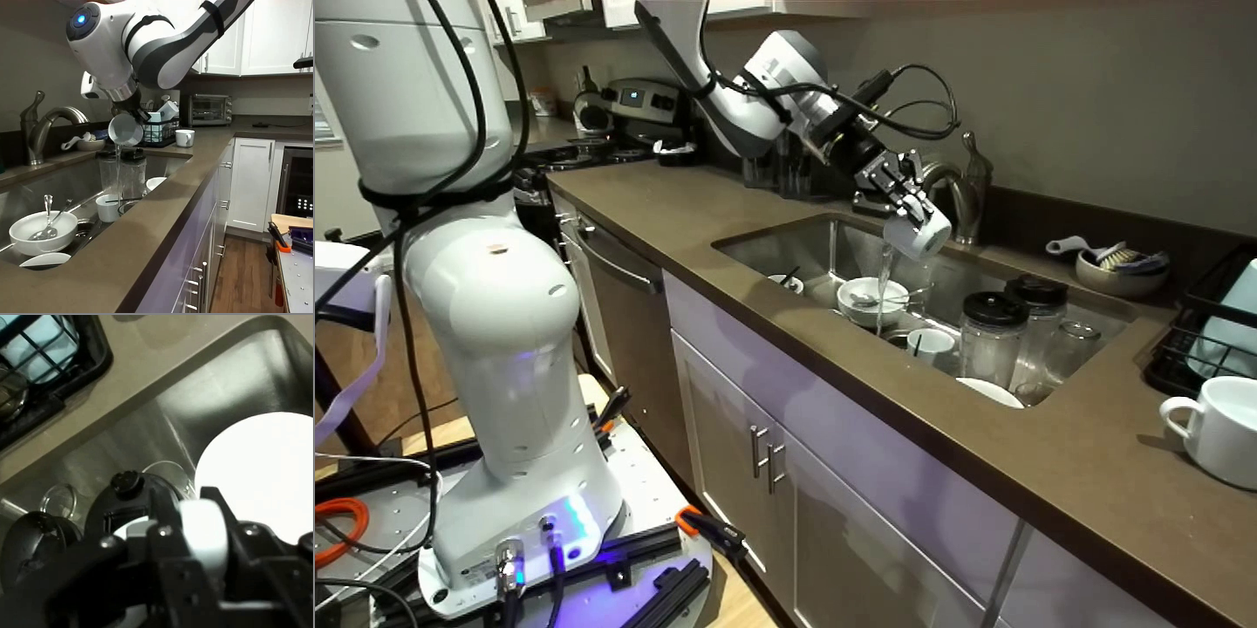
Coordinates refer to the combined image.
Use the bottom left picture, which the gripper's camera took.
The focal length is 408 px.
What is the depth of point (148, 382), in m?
0.43
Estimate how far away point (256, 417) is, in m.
0.47
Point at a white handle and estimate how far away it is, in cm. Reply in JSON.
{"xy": [204, 534], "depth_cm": 13.4}
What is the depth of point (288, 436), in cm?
45.1
